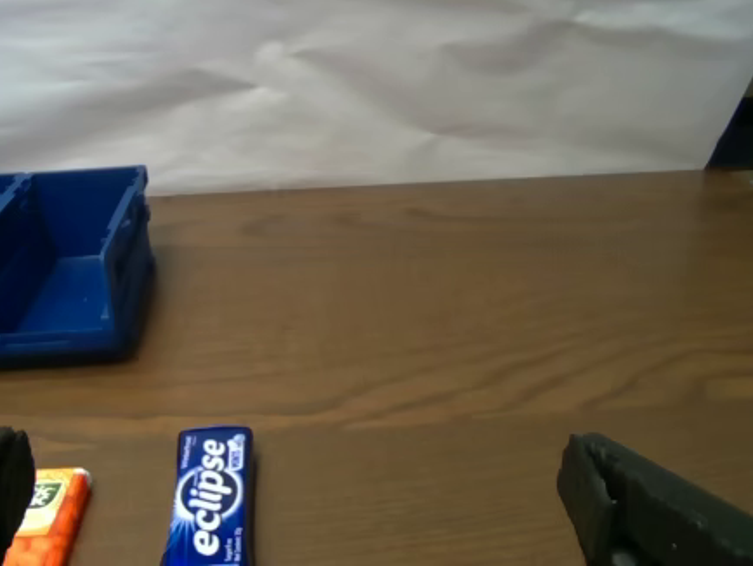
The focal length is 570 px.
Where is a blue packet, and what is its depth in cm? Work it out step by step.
Pixel: (210, 519)
Opposite edges: (173, 494), (251, 497)
Apparent size = √((251 − 173)² + (497 − 494)²) = 78 px
True size ≈ 3.6 cm
Distance from the camera = focal length × true size / apparent size = 570 × 3.6 / 78 = 26.3 cm
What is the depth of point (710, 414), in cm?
32.9
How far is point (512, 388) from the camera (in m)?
0.352
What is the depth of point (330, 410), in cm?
33.9
